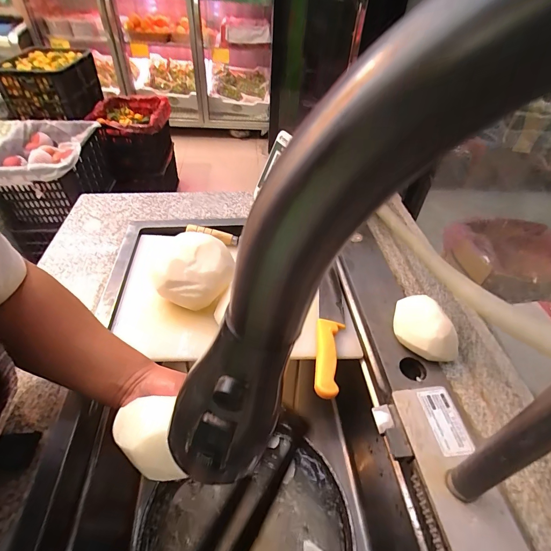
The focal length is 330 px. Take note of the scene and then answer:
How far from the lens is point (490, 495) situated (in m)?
0.32

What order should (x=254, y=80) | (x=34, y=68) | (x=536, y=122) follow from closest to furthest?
(x=34, y=68) → (x=536, y=122) → (x=254, y=80)

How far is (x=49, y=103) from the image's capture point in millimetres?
1526

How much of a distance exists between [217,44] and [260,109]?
1.608 feet

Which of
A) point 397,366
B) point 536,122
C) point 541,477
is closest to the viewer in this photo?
point 541,477

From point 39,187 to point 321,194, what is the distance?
1.60 m

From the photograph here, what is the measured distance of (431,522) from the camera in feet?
1.05

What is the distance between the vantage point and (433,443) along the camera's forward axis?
1.160 feet

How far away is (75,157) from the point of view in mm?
1306

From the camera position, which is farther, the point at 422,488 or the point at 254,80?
the point at 254,80

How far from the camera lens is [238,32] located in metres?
2.08

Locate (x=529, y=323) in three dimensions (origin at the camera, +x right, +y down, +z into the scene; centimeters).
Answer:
(22.8, 4.3, 29.5)

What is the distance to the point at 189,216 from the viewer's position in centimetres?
65.6

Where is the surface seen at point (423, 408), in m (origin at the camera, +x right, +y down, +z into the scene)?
(0.173, 0.155, 0.383)

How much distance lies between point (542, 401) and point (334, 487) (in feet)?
0.90

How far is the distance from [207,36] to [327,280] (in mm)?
2418

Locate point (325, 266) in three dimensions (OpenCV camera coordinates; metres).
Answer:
(0.015, -0.003, 0.096)

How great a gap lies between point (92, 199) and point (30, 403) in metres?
0.44

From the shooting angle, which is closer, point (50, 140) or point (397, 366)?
point (397, 366)

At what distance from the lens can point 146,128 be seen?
1729 mm

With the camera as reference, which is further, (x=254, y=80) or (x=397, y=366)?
(x=254, y=80)

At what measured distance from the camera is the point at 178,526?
0.37 m

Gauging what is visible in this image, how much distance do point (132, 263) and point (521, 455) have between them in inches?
21.03
